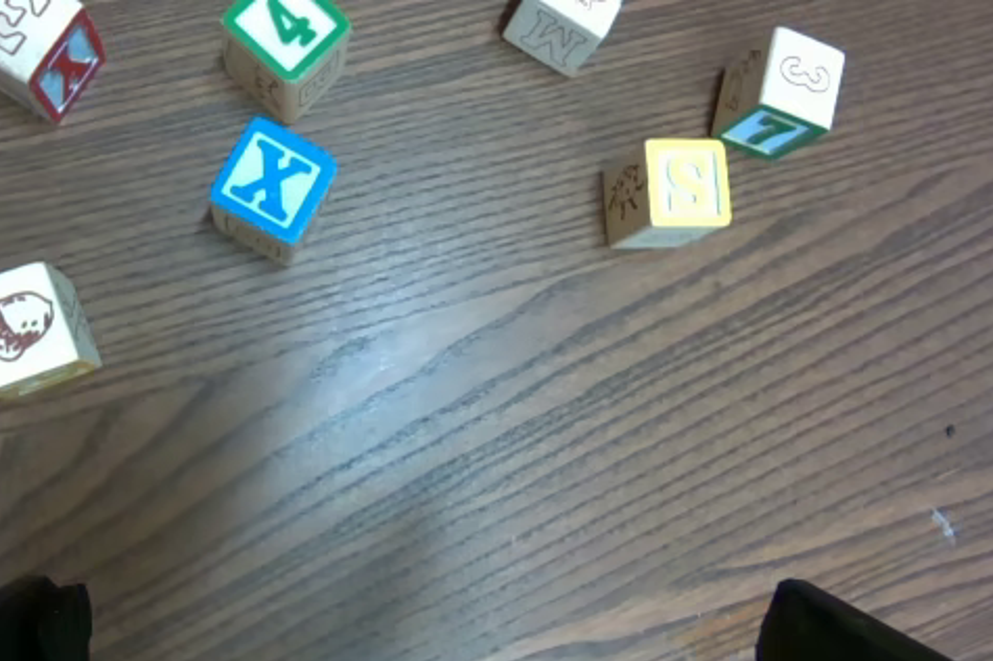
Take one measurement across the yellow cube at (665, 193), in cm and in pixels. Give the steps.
Real size ≈ 4.1 cm
Endpoints: (605, 193), (728, 193)
Size in pixels = 728 - 605 = 123 px
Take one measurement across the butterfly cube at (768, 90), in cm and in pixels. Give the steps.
Real size ≈ 4.0 cm
Endpoints: (725, 81), (835, 106)
Size in pixels = √((835 - 725)² + (106 - 81)²) = 113 px
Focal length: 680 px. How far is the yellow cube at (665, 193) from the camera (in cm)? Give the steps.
Depth = focal length × real size / size in pixels = 680 × 4.1 / 123 = 22.7 cm
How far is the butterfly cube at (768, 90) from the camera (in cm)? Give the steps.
Depth = focal length × real size / size in pixels = 680 × 4.0 / 113 = 24.1 cm
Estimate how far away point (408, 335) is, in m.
0.240
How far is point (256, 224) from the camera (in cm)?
20.3
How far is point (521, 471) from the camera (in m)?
0.244
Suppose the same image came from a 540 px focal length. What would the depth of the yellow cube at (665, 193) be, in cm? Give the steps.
Depth = focal length × real size / size in pixels = 540 × 4.1 / 123 = 18.0 cm
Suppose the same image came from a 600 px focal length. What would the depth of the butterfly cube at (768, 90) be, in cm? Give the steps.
Depth = focal length × real size / size in pixels = 600 × 4.0 / 113 = 21.2 cm
